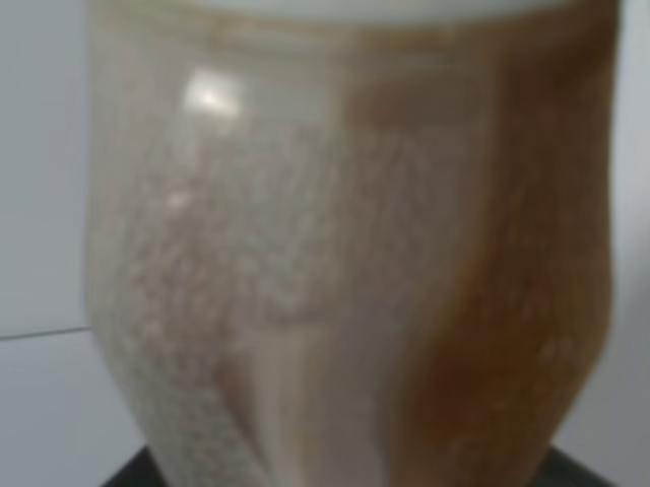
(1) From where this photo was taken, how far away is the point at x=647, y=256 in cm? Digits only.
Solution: 17.4
